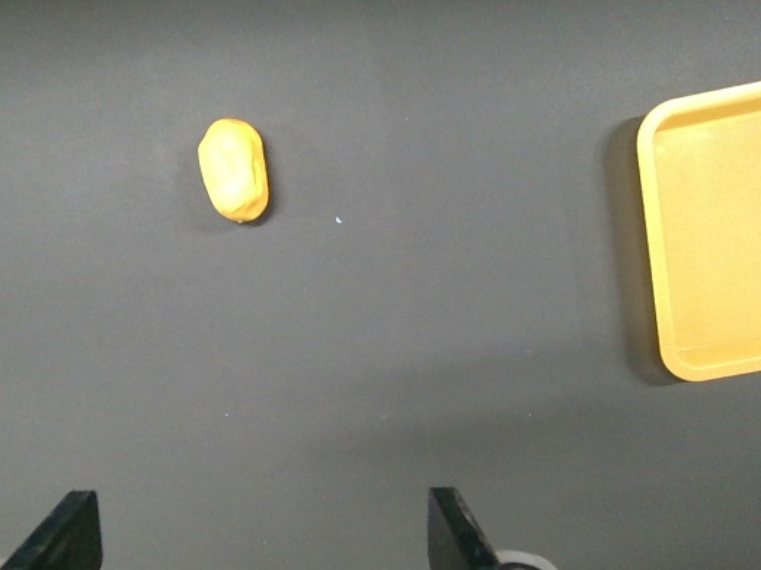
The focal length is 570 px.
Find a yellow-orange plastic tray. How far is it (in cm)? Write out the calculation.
Location: (699, 146)
Opposite edges: (699, 95), (699, 380)
Span in pixels = 380 − 95 = 285 px
Real span ≈ 26.4 cm
Depth = focal length × real span / span in pixels = 570 × 26.4 / 285 = 52.8 cm
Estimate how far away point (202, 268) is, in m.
0.558
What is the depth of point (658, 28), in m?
0.518
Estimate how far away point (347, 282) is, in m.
0.556
